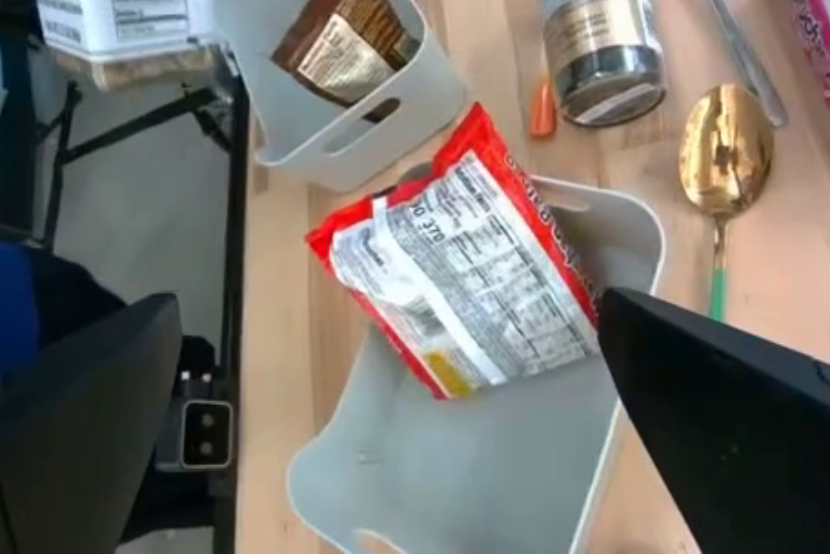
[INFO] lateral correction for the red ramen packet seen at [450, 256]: right
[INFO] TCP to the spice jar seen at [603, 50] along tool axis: 22.1 cm
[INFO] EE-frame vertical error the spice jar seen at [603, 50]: up 3.2 cm
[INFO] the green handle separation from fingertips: 25.6 cm
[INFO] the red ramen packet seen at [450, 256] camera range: 28.1 cm
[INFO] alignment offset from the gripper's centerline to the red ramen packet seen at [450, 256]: right 3.8 cm / down 5.8 cm
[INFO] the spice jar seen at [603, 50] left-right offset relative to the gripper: right 12.1 cm
